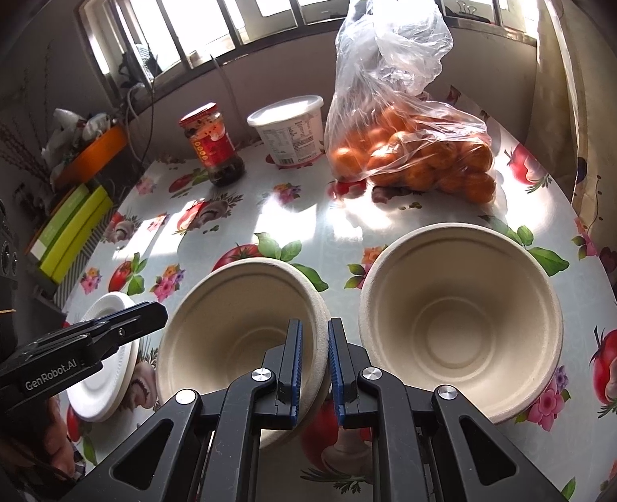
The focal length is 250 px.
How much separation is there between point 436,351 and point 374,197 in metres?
0.181

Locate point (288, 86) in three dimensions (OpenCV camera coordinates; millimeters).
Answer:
(-42, -347, 434)

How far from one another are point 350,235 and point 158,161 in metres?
0.552

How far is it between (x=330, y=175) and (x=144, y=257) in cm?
31.0

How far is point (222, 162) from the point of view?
363 mm

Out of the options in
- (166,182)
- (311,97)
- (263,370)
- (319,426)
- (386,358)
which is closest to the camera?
(263,370)

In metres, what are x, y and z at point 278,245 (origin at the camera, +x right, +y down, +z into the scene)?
(-0.031, -0.005, 0.256)

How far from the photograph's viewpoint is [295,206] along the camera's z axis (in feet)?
0.967

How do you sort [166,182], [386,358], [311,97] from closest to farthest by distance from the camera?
[386,358]
[311,97]
[166,182]

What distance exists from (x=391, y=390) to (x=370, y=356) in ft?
0.145

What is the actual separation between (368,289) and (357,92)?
0.226 metres

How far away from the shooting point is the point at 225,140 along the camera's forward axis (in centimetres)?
35.0

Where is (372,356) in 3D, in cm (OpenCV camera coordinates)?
(3.1, 5.2, 11.0)

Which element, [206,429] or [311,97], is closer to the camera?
[206,429]

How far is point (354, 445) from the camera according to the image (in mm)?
120

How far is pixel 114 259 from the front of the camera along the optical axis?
36.4 centimetres

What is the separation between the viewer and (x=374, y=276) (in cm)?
14.1

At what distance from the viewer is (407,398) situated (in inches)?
2.45

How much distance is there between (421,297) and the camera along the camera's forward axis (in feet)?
0.532

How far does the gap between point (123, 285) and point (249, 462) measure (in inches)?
14.73

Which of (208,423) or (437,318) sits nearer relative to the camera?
(208,423)

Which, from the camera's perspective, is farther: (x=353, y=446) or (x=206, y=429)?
(x=353, y=446)

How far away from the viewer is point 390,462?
0.039 metres
